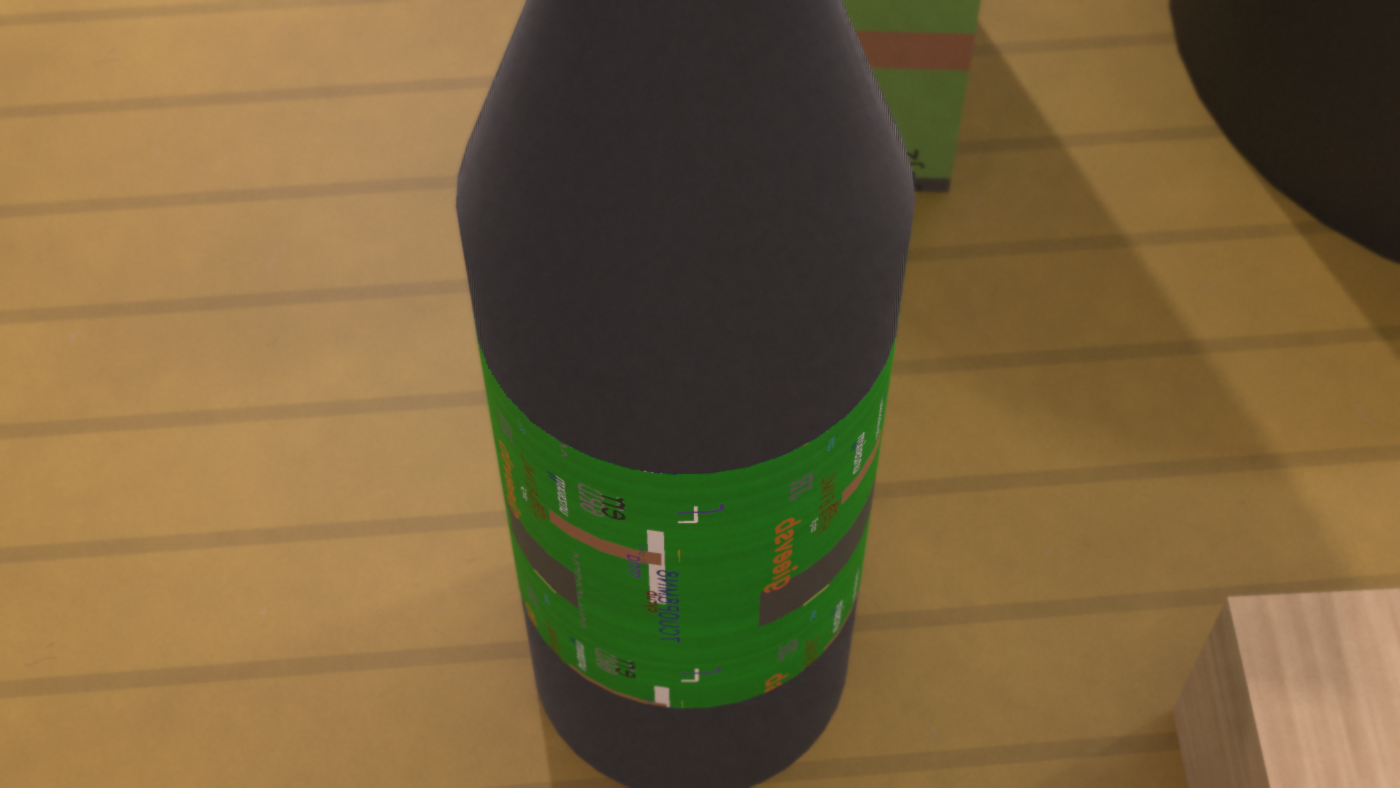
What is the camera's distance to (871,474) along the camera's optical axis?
296mm

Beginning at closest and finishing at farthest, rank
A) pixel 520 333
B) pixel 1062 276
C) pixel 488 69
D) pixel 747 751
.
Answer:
pixel 520 333, pixel 747 751, pixel 1062 276, pixel 488 69

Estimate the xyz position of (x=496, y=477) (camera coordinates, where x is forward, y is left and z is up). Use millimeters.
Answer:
(393, 41, -17)

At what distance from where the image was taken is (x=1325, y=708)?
317 millimetres

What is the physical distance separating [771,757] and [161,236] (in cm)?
18.0

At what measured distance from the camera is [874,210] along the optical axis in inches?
9.52

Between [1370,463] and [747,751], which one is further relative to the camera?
[1370,463]

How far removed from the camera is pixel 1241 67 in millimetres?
424

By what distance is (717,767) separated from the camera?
345 millimetres

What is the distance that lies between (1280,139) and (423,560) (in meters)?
0.203

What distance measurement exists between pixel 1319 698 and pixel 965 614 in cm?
7.7

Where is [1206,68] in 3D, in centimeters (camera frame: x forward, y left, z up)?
(43.9, -11.3, 7.3)

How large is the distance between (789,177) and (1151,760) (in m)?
0.177

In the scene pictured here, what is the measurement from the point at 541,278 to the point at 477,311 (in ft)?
0.079

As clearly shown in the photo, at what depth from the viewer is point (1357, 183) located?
412 mm

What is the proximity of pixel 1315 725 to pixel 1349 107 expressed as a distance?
0.144 m

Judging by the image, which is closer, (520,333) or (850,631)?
(520,333)

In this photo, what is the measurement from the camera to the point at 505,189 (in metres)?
0.238

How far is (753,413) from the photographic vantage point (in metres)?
0.250

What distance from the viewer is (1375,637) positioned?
0.323m

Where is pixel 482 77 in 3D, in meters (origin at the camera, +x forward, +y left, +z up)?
(0.451, 0.050, 0.073)

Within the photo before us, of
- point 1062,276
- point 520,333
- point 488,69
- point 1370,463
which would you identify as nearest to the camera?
point 520,333

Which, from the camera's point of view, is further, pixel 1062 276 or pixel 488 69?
pixel 488 69
